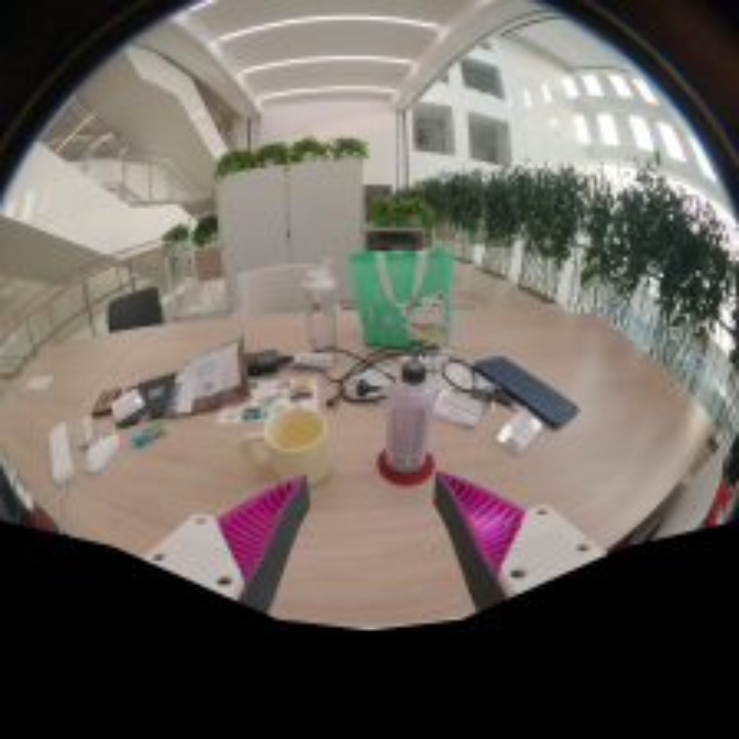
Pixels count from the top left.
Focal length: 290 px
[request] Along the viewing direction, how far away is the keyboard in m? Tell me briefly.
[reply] 0.57 metres.
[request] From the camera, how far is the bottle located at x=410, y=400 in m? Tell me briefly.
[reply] Depth: 0.36 metres.
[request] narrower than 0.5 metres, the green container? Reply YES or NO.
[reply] YES.
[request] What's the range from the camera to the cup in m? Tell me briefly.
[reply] About 0.44 metres from the camera.
